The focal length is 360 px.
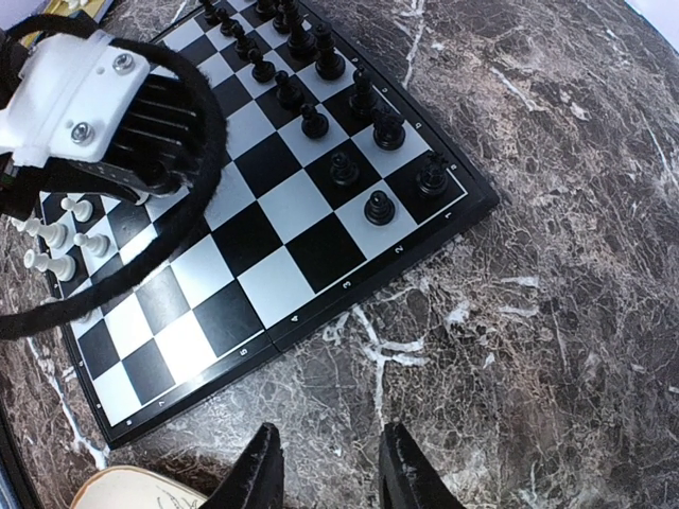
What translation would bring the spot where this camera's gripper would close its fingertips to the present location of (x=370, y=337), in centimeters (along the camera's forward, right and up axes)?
(9.7, 2.2, 0.8)

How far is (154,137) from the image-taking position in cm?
8.9

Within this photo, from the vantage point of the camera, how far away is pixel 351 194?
0.191 metres

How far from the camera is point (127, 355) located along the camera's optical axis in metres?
0.195

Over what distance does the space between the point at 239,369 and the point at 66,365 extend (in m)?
0.160

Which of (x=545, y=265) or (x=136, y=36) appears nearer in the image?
(x=545, y=265)

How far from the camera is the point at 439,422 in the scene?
17.5 cm

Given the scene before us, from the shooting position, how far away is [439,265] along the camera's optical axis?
19.2cm

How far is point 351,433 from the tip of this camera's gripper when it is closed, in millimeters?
99

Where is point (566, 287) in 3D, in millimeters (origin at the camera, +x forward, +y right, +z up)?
(177, 134, -18)

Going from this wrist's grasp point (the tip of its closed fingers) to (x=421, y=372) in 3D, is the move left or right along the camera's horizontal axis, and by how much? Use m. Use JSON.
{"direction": "right", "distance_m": 0.048}

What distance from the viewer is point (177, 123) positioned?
0.091m

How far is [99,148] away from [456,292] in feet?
0.576

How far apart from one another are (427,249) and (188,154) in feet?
0.414

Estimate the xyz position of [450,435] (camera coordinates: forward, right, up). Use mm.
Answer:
(173, 65, -97)

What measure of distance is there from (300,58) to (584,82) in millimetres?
204

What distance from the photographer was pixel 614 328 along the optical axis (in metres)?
0.166

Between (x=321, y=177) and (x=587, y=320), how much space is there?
17.3 centimetres

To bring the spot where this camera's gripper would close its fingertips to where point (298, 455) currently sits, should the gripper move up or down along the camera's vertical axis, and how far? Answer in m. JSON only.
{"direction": "down", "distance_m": 0.060}

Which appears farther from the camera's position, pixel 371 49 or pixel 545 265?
pixel 371 49

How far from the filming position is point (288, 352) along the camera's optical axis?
19.6 centimetres

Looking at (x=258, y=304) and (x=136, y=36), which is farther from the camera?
(x=136, y=36)

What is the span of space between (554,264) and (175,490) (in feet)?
0.830

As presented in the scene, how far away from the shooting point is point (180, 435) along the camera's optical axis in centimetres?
19.6

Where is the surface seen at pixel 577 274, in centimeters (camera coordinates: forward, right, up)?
(17.7, 14.3, -1.1)
